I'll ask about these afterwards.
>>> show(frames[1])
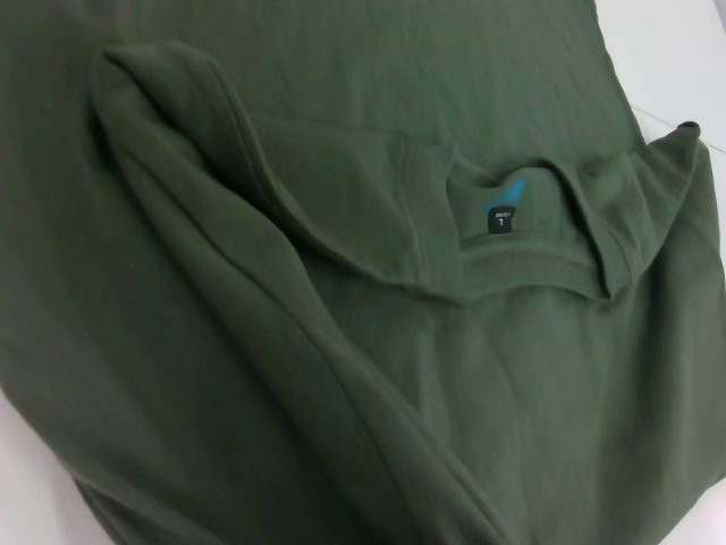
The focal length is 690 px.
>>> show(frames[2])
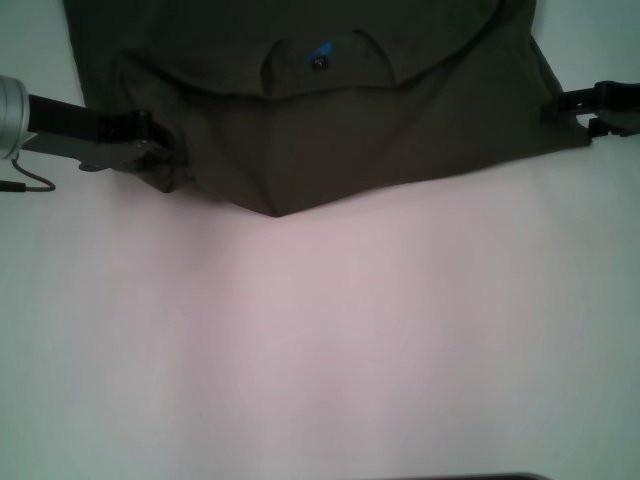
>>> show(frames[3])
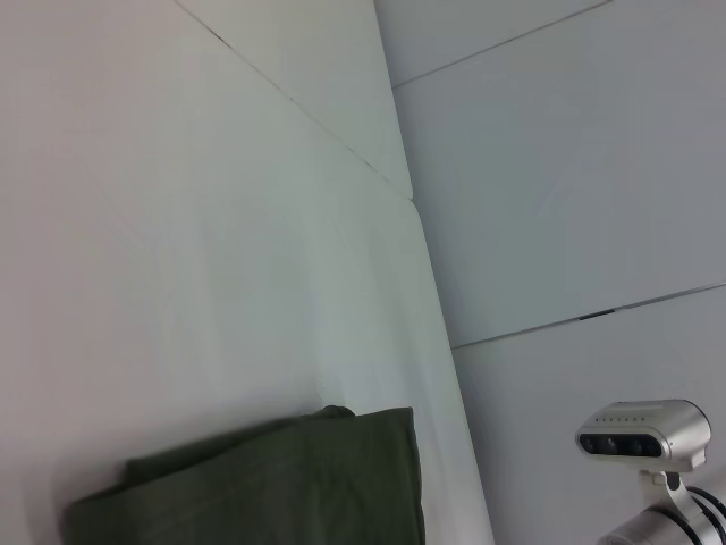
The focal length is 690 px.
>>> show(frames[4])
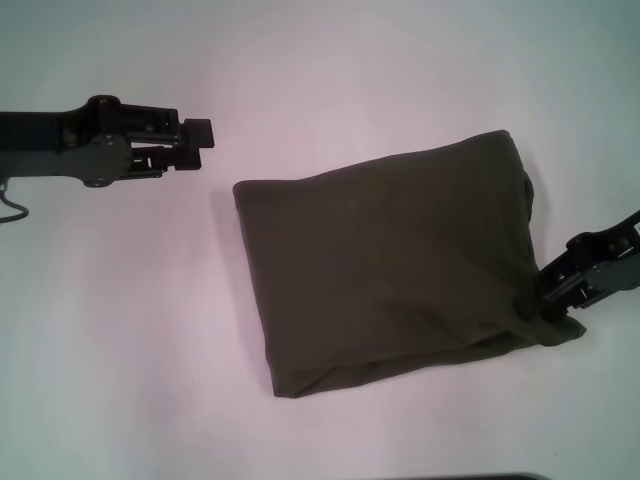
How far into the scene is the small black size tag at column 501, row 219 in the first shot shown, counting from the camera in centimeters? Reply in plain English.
Somewhere near 36.7 centimetres.
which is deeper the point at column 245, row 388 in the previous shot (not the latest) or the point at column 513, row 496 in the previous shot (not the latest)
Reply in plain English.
I'd go with the point at column 513, row 496 in the previous shot (not the latest).
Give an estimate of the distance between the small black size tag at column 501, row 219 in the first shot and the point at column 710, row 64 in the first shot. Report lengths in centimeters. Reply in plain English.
Roughly 52.8 centimetres in a straight line.
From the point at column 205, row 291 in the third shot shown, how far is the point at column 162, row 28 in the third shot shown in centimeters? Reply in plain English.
approx 16.7 centimetres
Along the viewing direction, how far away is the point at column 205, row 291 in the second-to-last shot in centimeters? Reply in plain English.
The depth is 39.0 centimetres.
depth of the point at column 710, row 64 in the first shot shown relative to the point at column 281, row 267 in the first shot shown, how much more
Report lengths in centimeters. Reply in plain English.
50.1 centimetres more distance.
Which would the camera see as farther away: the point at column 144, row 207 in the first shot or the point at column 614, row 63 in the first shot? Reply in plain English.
The point at column 614, row 63 in the first shot is further away.
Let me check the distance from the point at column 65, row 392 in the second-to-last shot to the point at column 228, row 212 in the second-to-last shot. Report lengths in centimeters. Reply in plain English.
~18.6 centimetres
